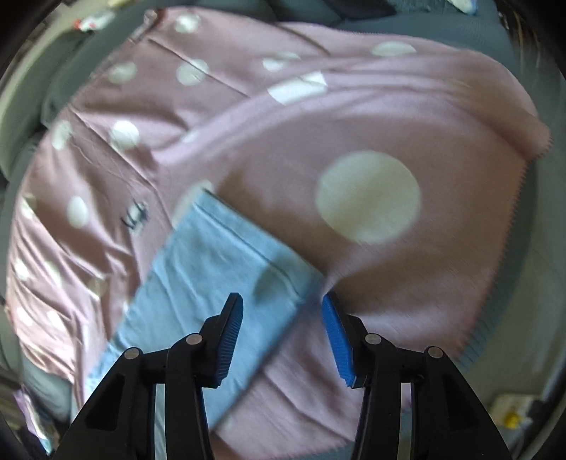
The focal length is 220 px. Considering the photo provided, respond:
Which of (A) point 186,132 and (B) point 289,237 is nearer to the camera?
(B) point 289,237

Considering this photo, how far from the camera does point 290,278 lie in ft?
0.425

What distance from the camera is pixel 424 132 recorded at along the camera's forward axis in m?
0.123

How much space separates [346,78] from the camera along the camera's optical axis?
16.9 centimetres

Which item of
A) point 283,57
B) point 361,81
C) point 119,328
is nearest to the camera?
point 361,81

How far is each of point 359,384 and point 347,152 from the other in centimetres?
14.9

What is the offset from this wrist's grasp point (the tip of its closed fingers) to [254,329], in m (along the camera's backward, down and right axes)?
(-0.001, 0.019, -0.019)

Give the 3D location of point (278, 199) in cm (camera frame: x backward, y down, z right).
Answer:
(-16.4, -3.3, -0.3)

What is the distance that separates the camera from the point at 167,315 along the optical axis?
0.179 m

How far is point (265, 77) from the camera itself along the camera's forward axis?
0.285 m

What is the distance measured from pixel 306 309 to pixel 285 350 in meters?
0.029

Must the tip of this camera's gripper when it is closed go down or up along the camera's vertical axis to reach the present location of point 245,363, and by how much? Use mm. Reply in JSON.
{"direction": "down", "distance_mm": 42}

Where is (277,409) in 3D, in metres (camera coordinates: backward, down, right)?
(-0.109, 0.106, -0.003)

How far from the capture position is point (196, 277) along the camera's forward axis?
0.556ft

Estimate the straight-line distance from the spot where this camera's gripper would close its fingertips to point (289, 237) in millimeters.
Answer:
44

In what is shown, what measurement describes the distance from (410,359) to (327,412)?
64mm

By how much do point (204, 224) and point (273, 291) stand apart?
0.093 m

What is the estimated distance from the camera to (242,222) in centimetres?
16.3

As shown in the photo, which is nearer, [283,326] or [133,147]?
[283,326]

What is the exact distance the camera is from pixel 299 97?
0.667 feet

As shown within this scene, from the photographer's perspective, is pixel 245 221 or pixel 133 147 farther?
pixel 133 147

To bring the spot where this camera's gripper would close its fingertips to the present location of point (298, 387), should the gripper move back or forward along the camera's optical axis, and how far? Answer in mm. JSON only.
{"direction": "back", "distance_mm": 21}

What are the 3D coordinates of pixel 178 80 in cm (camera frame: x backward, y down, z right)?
(-31.7, -33.4, -21.3)

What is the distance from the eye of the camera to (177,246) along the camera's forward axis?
192 mm

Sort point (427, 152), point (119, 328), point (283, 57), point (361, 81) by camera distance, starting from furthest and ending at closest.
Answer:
point (283, 57)
point (119, 328)
point (361, 81)
point (427, 152)

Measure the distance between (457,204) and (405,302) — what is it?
6.9 centimetres

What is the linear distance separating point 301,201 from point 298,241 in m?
0.031
